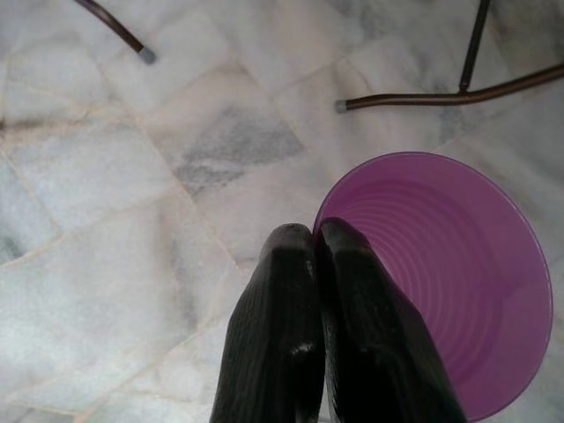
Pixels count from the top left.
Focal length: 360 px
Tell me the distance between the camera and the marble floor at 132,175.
~0.72 m
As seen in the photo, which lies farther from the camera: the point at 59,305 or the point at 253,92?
the point at 253,92
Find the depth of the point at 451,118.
~0.84 m
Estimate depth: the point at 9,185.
~0.69 m
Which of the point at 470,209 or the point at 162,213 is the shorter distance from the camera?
the point at 470,209
